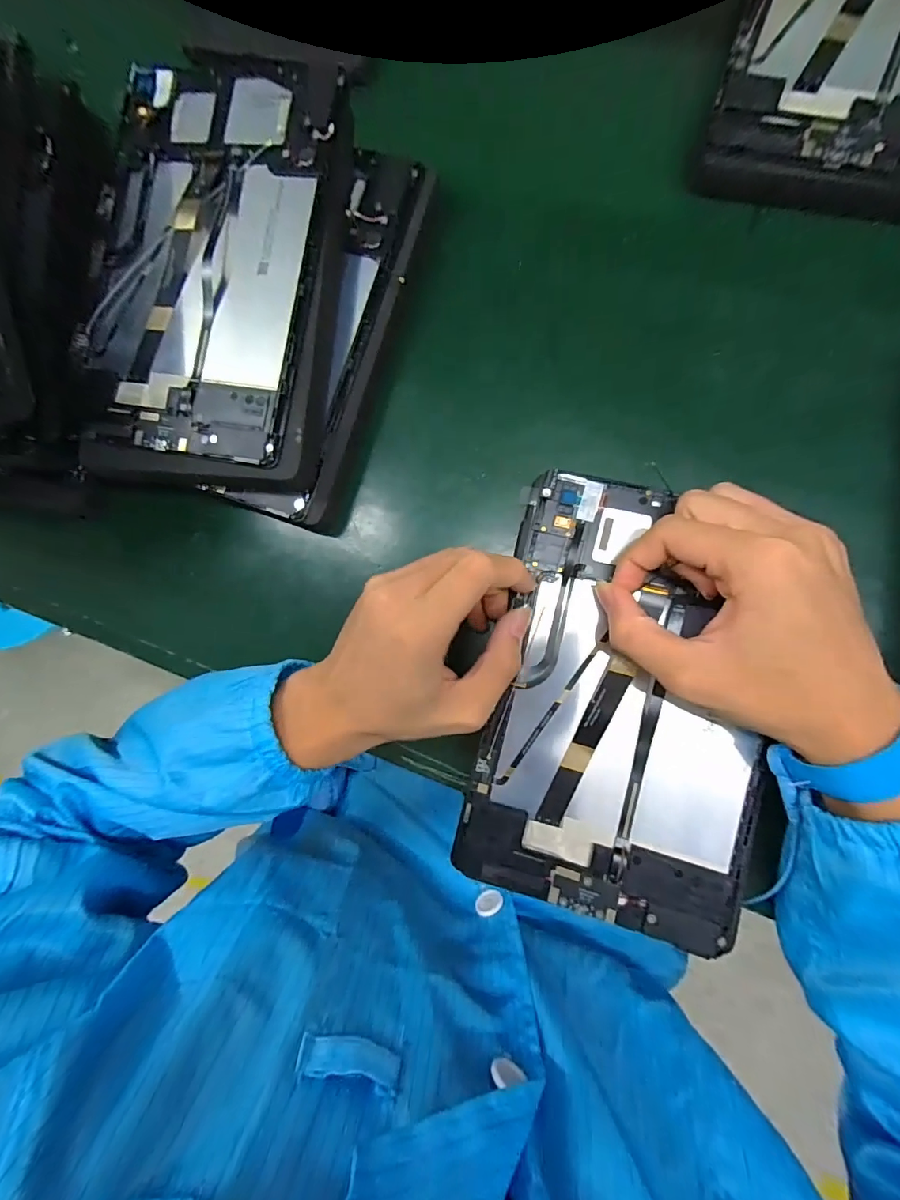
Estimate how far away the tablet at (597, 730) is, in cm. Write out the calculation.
Opposite edges: (673, 494), (587, 915)
True size ≈ 24.3 cm
Size in pixels = sqrt((673 - 587)^2 + (915 - 494)^2) = 430 px
Focal length ≈ 470 px
Depth = focal length * true size / size in pixels = 470 * 24.3 / 430 = 26.6 cm
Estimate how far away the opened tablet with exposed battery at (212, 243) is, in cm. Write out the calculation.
Opposite edges: (237, 55), (187, 485)
True size ≈ 26.6 cm
Size in pixels = sqrt((237 - 187)^2 + (485 - 55)^2) = 433 px
Depth = focal length * true size / size in pixels = 470 * 26.6 / 433 = 28.9 cm
